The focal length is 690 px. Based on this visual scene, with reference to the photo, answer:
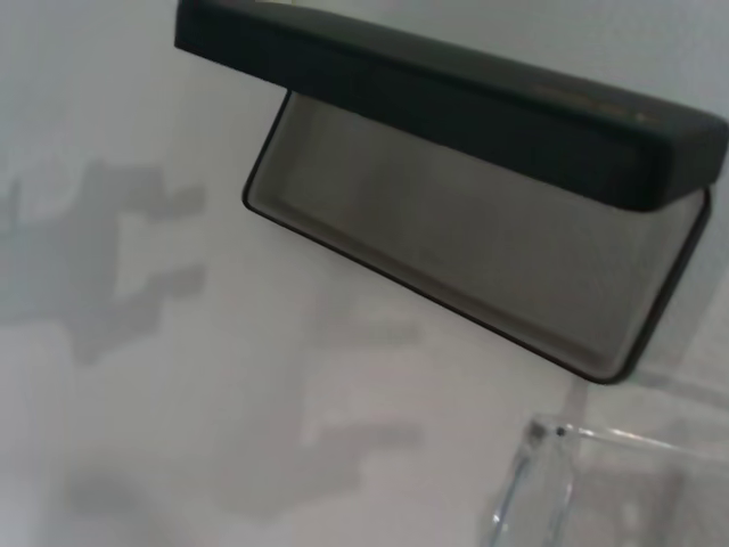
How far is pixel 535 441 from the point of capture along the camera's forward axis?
0.683 feet

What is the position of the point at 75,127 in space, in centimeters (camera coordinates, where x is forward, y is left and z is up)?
(35.6, 15.1, 7.6)

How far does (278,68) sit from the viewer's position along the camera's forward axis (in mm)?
188

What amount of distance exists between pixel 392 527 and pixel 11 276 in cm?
24.8

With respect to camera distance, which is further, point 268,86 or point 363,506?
point 268,86

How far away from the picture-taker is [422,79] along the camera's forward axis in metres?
0.16

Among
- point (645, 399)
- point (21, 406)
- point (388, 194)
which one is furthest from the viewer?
point (21, 406)

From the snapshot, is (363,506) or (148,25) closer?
(363,506)

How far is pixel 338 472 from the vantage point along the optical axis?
0.24 metres

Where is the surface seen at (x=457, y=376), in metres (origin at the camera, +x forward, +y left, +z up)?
(0.225, -0.028, -0.033)

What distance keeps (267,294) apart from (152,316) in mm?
62

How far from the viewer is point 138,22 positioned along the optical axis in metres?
0.35

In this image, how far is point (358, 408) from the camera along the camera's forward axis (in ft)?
0.79

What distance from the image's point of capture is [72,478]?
0.991 feet

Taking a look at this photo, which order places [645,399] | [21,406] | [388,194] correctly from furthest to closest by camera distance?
[21,406], [388,194], [645,399]

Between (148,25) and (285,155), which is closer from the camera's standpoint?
(285,155)

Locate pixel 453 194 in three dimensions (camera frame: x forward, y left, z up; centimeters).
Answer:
(23.6, -2.8, 2.8)

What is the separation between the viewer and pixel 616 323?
20.2cm

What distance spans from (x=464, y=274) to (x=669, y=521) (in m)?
0.09

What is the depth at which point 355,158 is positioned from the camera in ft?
0.85

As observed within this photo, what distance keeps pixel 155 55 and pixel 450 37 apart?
15.6 cm

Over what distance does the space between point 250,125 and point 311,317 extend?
93 millimetres

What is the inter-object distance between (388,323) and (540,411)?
60 millimetres
